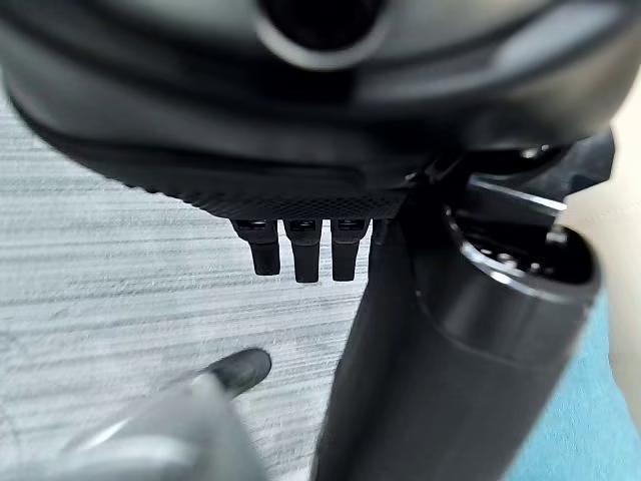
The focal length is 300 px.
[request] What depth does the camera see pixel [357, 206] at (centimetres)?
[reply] It's roughly 8.3 cm from the lens.
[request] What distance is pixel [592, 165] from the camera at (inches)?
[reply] Approximately 2.6 in.
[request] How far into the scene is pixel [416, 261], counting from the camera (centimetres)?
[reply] About 6.4 cm.
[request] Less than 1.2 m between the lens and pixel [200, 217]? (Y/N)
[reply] Y.
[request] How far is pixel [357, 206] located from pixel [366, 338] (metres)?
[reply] That's roughly 0.035 m.
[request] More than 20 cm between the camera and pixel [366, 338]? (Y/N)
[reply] N.
